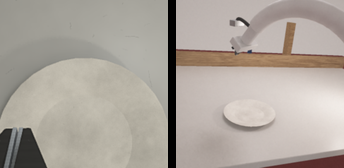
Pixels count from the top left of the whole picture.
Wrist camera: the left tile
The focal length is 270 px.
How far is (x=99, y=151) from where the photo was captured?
40.4 cm

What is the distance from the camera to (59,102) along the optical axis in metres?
0.400

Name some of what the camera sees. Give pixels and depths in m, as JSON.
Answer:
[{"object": "plate", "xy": [94, 139], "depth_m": 0.403}]

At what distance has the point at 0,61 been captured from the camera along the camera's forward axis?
0.397 metres

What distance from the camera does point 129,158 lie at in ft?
1.337
